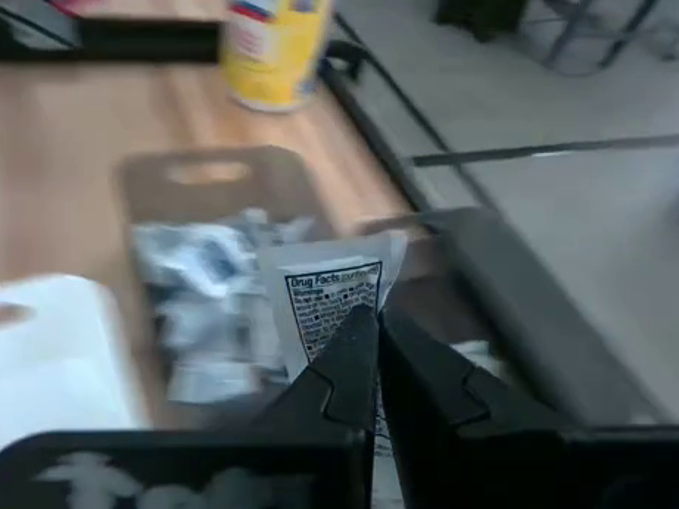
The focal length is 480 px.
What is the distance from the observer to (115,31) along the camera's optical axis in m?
0.55

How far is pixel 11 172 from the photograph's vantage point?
40.5 cm

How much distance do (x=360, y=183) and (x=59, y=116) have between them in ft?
1.00

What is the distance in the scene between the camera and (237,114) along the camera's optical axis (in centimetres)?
53.8

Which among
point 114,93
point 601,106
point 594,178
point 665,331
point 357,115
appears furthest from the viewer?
point 601,106

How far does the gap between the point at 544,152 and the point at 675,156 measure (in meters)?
0.94

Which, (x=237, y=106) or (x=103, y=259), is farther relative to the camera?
(x=237, y=106)

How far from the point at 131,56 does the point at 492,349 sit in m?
0.50

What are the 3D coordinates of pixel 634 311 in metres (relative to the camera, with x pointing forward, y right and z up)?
(1.837, 1.139, -0.220)

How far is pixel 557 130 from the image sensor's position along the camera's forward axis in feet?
8.54

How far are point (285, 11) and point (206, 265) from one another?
27.4cm

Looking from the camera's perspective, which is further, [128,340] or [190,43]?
[190,43]

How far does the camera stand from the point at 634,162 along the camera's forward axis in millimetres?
2576

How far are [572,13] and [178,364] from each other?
3552 mm

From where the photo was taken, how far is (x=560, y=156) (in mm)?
2439

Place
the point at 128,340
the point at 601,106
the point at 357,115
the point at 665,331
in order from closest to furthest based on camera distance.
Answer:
the point at 128,340, the point at 357,115, the point at 665,331, the point at 601,106

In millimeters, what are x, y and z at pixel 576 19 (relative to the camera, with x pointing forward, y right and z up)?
(3021, 1517, 1501)

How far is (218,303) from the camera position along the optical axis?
33.4cm

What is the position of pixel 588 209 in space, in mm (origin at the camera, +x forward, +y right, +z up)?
(2200, 1151, 207)

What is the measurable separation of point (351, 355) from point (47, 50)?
575 mm

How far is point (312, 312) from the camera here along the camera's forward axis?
0.14 m

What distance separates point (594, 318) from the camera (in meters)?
1.76

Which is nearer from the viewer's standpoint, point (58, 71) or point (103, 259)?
point (103, 259)
